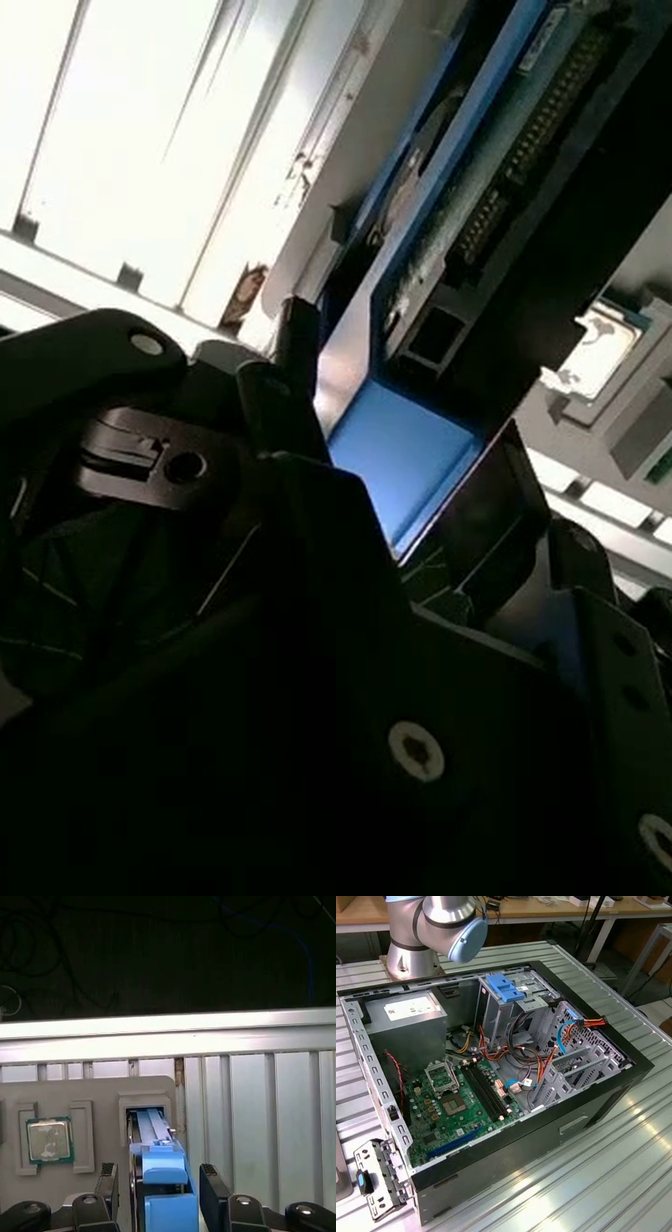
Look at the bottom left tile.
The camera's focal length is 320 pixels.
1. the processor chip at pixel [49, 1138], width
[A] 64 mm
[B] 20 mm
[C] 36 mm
C
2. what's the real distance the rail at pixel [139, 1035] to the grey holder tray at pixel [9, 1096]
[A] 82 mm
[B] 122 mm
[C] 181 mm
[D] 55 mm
B
